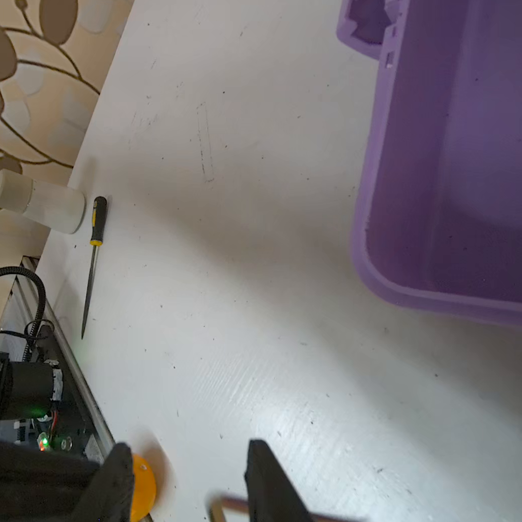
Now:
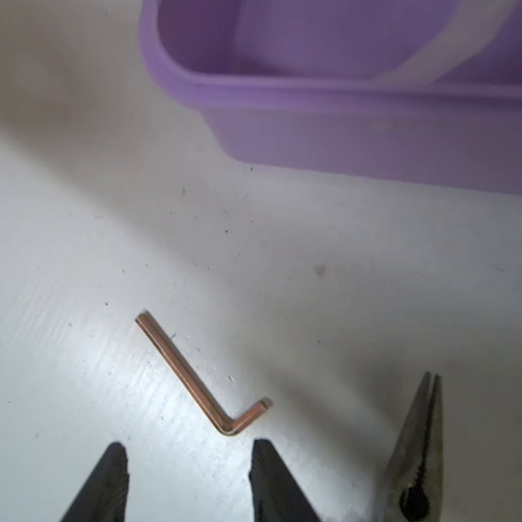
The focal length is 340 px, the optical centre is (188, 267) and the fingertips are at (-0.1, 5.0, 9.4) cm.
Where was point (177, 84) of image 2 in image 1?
[385, 291]
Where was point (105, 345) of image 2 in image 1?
[312, 461]
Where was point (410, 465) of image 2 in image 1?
out of view
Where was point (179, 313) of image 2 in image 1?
[386, 448]
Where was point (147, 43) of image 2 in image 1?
[356, 258]
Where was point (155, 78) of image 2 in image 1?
[367, 284]
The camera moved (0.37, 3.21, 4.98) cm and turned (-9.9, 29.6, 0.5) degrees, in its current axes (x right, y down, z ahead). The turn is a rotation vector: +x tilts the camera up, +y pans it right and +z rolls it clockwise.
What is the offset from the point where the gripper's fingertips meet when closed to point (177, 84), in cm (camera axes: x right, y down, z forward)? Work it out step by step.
Match in image 1: (385, 291)
Lens distortion: small, but non-square pixels can throw off triangulation
Estimated depth ≈ 9.5 cm
Right of the camera ≈ -0.3 cm
Down from the camera ≈ -4.8 cm
Offset = (right, down, depth) − fingertips = (-0.3, -4.8, 9.5) − (-0.1, 5.0, 9.4) = (-0.2, -9.8, 0.1) cm
Would the fingertips close on that exact spot? no
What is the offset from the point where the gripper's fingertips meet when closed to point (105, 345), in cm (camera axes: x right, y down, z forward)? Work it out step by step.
Match in image 1: (312, 461)
Lens distortion: small, but non-square pixels can throw off triangulation
Estimated depth ≈ 17.7 cm
Right of the camera ≈ -4.3 cm
Down from the camera ≈ 3.8 cm
Offset = (right, down, depth) − fingertips = (-4.3, 3.8, 17.7) − (-0.1, 5.0, 9.4) = (-4.2, -1.2, 8.3) cm
Would the fingertips close on that exact spot? no
